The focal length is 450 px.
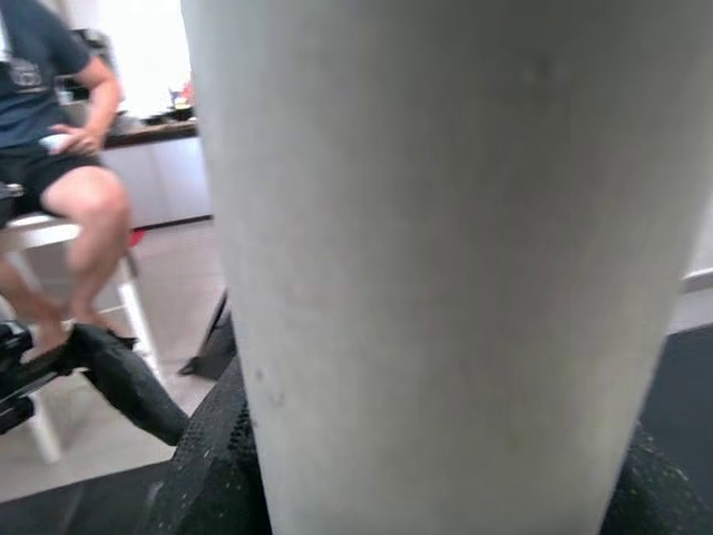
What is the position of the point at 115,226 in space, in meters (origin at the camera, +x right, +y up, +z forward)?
(-0.574, 0.100, 1.098)

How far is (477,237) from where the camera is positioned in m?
0.043

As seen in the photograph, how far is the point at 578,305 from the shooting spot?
4.7 centimetres

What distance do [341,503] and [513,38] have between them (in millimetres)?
55

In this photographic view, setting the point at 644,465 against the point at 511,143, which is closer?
the point at 511,143

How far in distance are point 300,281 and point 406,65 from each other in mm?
24

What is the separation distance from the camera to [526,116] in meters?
0.039

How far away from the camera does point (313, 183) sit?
0.144 feet

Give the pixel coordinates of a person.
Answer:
[55, 167]

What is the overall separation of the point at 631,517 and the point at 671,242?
0.039m

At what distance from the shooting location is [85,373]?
18.8 centimetres

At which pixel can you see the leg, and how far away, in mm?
(447, 256), 44 mm

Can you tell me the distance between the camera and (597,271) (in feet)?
0.149

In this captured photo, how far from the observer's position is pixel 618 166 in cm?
4.1

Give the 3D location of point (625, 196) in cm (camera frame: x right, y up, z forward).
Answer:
(2.5, 0.7, 4.3)

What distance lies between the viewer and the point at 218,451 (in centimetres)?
6.2

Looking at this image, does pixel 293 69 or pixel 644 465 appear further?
pixel 644 465

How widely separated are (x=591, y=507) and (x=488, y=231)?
0.146 ft

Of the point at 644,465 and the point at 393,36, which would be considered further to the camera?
the point at 644,465
